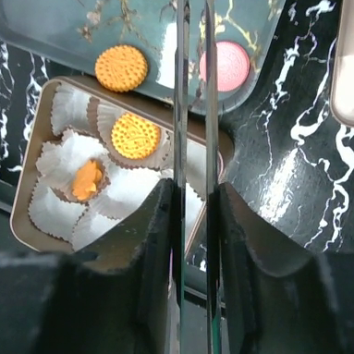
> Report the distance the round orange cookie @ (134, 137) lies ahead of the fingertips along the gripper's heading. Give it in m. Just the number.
0.153
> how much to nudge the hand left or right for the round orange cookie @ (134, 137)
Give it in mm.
left: 63
